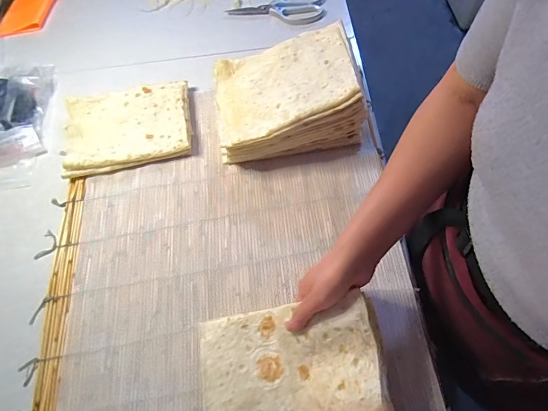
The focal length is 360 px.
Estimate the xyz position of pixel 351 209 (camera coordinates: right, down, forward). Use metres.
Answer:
(0.126, 0.007, 0.569)

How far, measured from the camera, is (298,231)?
1.842 ft

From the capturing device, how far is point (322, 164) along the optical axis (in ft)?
2.002

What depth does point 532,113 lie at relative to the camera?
21.7 cm

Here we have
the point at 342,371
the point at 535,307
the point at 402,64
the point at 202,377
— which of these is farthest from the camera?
the point at 402,64

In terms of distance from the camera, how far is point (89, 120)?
69.0cm

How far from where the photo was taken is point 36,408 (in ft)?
1.636

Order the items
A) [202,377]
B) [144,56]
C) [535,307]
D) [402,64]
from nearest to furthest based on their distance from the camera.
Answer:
1. [535,307]
2. [202,377]
3. [144,56]
4. [402,64]

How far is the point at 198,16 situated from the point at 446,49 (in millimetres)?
1566

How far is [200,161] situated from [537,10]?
521 mm

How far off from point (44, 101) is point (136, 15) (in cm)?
27.5

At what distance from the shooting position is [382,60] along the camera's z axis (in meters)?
1.987

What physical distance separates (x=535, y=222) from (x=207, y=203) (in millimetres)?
475

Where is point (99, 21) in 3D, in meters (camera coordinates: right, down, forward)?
(-0.375, -0.399, 0.828)

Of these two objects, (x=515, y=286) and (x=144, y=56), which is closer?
(x=515, y=286)

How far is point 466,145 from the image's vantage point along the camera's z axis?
0.363m

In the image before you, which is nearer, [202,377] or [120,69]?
[202,377]

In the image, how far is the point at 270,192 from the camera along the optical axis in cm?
60.1

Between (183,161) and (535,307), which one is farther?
(183,161)

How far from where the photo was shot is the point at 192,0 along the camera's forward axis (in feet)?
2.776

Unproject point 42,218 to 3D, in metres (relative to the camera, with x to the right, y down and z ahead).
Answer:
(-0.379, 0.022, 0.632)

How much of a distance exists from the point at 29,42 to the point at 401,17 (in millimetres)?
1859

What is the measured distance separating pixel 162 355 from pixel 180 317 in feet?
0.175
